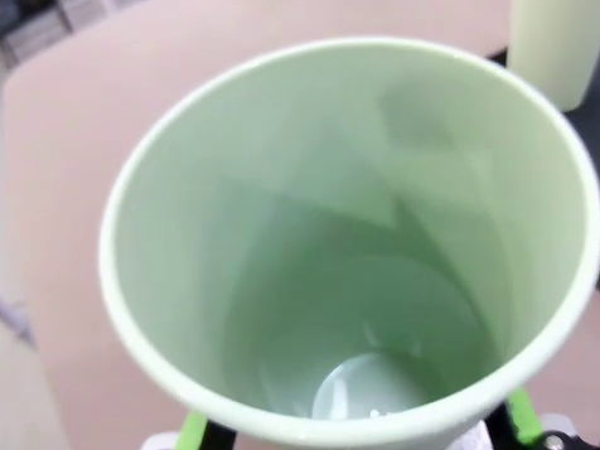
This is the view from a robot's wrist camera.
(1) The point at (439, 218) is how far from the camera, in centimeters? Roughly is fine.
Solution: The camera is 13 cm from the point at (439, 218).
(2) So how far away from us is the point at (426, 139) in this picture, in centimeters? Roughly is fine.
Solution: 11 cm, roughly.
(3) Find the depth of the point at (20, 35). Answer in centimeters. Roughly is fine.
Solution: It's 280 cm away.
